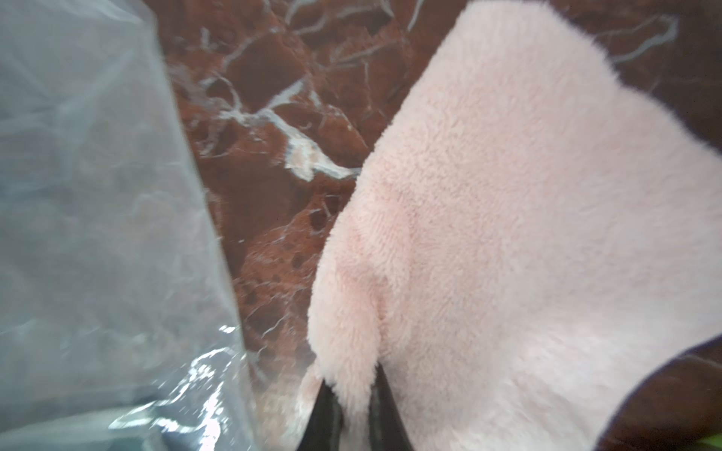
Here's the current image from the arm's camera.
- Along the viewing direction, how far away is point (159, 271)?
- 16.1 centimetres.
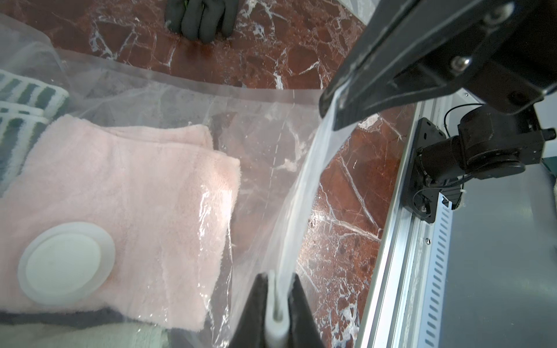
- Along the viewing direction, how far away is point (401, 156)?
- 37.1 centimetres.
